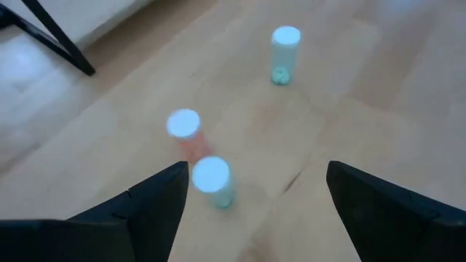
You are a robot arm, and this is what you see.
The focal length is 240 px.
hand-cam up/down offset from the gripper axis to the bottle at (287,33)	up: 6.9 cm
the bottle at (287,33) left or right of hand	right
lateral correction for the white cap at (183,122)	left
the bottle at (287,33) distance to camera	22.8 cm
